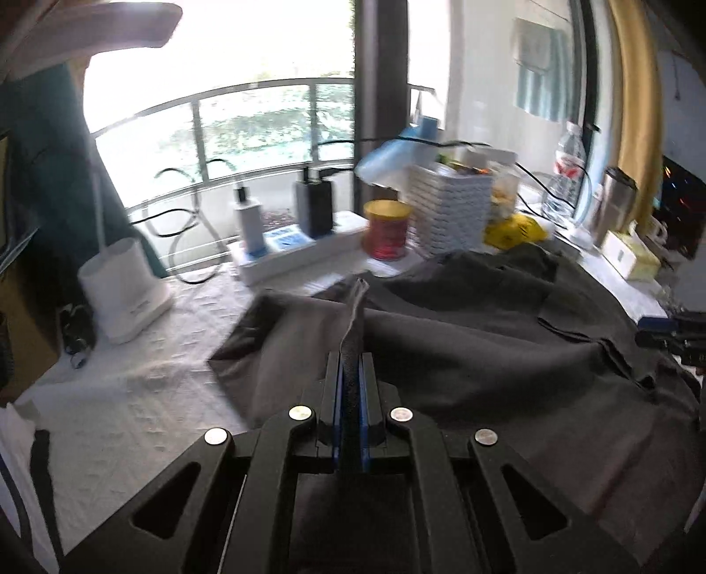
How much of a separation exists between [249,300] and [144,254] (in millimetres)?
157

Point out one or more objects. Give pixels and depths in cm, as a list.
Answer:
- tablecloth (133, 398): 16.4 cm
- red can (386, 230): 31.3 cm
- dark grey T-shirt (463, 353): 18.2 cm

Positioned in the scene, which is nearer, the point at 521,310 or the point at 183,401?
the point at 183,401

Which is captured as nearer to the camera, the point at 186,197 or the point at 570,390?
the point at 570,390

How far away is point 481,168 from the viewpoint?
29.7 cm

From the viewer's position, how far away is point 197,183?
4.782 feet

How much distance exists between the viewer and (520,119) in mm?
1406

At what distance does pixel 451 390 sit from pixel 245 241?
0.261 meters

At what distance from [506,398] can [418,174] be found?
10.08 inches

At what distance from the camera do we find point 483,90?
5.122 ft

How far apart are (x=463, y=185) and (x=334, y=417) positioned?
11.12 inches

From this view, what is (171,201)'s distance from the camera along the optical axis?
1.419 m

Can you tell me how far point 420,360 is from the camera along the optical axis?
0.190 m

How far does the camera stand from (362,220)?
1.212 ft

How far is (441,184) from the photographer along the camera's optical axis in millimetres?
268

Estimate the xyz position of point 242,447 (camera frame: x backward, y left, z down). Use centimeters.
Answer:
(-6.4, 3.1, 4.4)

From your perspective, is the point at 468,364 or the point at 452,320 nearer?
the point at 468,364

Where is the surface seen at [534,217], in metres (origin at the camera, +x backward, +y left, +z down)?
(-0.363, -0.305, -0.125)
